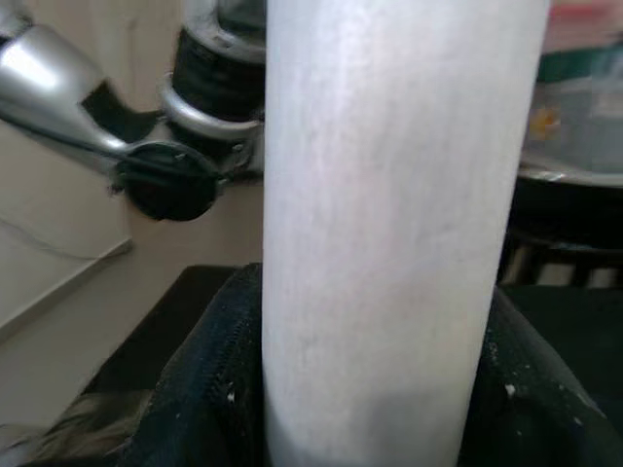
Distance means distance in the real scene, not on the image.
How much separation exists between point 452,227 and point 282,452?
44 millimetres

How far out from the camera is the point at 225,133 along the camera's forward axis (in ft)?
0.926

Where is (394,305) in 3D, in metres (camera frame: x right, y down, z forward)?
(0.011, 0.010, 0.053)

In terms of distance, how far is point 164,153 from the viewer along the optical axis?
0.942ft

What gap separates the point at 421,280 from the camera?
0.053 m

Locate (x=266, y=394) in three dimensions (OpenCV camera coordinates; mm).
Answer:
(-7, 27, 65)

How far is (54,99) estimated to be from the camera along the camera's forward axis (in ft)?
0.888

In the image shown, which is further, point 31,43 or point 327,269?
point 31,43

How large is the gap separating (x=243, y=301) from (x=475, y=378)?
4.1cm

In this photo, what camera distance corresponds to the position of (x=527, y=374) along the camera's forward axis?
5.9cm

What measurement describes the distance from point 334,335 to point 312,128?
2.8cm

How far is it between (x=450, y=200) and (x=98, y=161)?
30.5cm

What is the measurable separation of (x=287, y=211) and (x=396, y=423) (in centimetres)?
3.5

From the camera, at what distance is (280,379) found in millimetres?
61

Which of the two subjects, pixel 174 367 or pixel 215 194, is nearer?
pixel 174 367

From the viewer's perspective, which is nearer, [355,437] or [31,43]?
[355,437]

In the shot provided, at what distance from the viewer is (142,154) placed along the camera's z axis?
11.30 inches

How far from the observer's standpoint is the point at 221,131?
281 millimetres

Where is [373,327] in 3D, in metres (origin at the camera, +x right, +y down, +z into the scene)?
(0.009, 0.013, 0.054)

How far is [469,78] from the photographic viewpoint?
0.049 meters

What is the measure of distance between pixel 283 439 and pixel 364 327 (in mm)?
25
